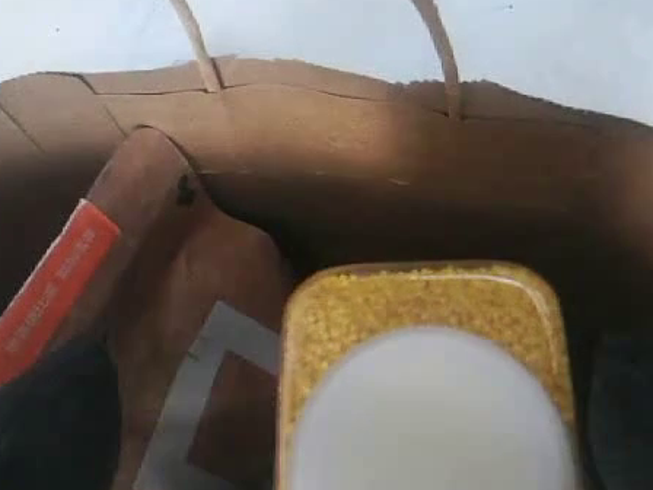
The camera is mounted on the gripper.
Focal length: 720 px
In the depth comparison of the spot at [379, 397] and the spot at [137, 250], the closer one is the spot at [379, 397].
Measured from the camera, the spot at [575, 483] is 0.099 metres away.
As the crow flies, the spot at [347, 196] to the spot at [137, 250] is 0.068 metres.
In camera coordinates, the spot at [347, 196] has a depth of 0.234 metres.
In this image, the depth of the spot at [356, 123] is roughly 0.199 metres.
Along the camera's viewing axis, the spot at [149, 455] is 0.232 metres out.
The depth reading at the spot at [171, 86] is 0.205 metres.
